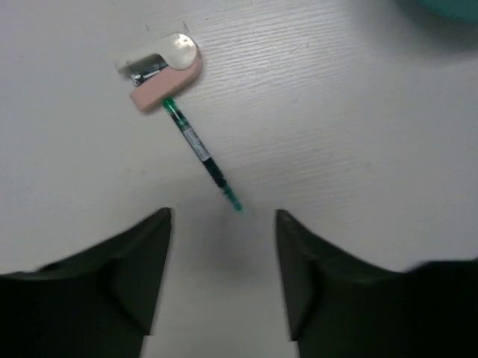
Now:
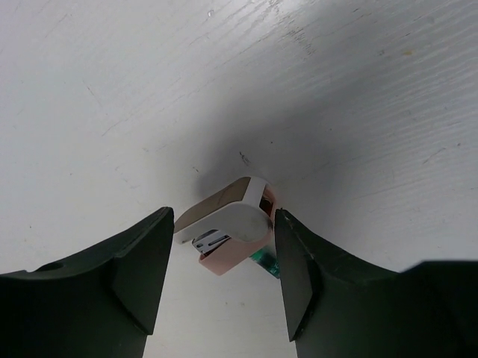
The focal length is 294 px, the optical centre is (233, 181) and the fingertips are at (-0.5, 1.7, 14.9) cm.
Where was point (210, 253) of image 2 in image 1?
[143, 82]
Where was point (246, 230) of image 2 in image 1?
[179, 56]
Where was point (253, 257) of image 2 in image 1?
[168, 109]
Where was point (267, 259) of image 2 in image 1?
[177, 114]
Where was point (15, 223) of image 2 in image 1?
out of view
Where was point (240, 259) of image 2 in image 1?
[165, 92]
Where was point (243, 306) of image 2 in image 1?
[143, 174]
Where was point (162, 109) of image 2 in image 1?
out of view
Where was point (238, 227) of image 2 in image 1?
[175, 53]
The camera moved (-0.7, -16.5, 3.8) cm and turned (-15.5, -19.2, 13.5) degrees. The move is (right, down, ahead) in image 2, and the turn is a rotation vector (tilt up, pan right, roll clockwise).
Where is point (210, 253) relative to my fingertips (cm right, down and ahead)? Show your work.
Same point in image 1: (143, 82)
Lens distortion: small
Without the rotation = (143, 82) rotated by (15.5, 19.2, -13.5) degrees = (208, 7)
Shift in y = 7 - 253 = -246 px
Pixels from centre = 7 - 181 = -174 px
Depth = (focal length * move down - pixels from centre * move ahead) / shift = (294 * (-16.5) - (-174) * 3.8) / (-246) = (-4851 - (-661.2)) / (-246) = -4189.8 / (-246) = 17.0 cm
Right of the camera = (x - centre x) * depth / focal length = (210 - 233) * 17.0 / 294 = -1.3 cm
Down from the camera = (y - centre y) * depth / focal length = (253 - 181) * 17.0 / 294 = 4.2 cm
From the fingertips = (right, down, depth) - fingertips = (-1.3, 4.2, 17.0) - (-0.5, 1.7, 14.9) = (-0.8, 2.5, 2.1) cm
If I closed now, would that point be between the fingertips? no
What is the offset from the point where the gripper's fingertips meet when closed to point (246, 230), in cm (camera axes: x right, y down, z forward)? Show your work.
Same point in image 1: (179, 56)
Lens distortion: small
Without the rotation = (179, 56) rotated by (15.5, 19.2, -13.5) degrees = (235, -41)
Shift in y = -41 - 230 = -271 px
Pixels from centre = -41 - 181 = -222 px
Depth = (focal length * move down - pixels from centre * move ahead) / shift = (294 * (-16.5) - (-222) * 3.8) / (-271) = (-4851 - (-843.6)) / (-271) = -4007.4 / (-271) = 14.8 cm
Right of the camera = (x - centre x) * depth / focal length = (246 - 233) * 14.8 / 294 = 0.7 cm
Down from the camera = (y - centre y) * depth / focal length = (230 - 181) * 14.8 / 294 = 2.5 cm
From the fingertips = (right, down, depth) - fingertips = (0.7, 2.5, 14.8) - (-0.5, 1.7, 14.9) = (1.2, 0.8, -0.1) cm
If I closed now, would that point be between the fingertips? yes
